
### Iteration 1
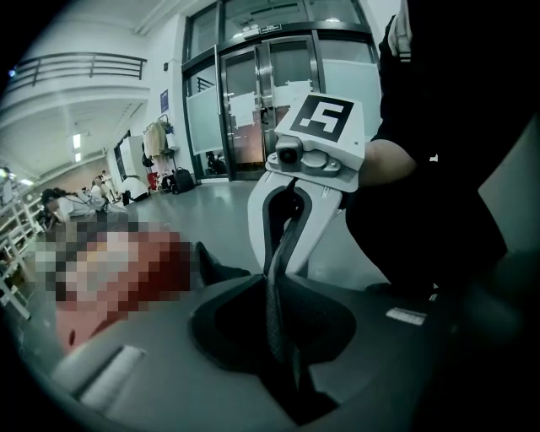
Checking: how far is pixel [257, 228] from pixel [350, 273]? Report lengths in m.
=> approx. 0.58 m

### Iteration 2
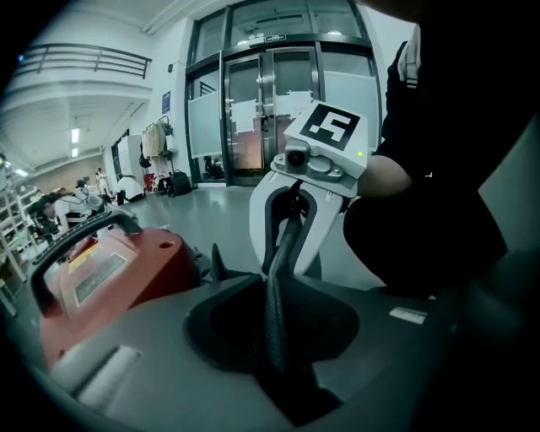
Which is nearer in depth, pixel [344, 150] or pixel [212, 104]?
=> pixel [344, 150]
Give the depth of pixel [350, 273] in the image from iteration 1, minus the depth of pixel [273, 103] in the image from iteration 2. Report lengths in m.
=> -0.99 m
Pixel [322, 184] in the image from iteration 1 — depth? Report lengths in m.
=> approx. 0.11 m
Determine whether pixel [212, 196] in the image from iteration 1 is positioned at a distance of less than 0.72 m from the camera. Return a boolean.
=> false
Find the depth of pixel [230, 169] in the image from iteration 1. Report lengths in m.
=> approx. 2.07 m
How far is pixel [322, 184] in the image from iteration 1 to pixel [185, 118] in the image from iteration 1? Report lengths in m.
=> approx. 2.94 m
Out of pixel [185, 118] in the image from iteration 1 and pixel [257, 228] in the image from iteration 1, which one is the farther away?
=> pixel [185, 118] in the image from iteration 1
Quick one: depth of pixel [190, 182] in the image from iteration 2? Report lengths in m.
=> approx. 2.22 m
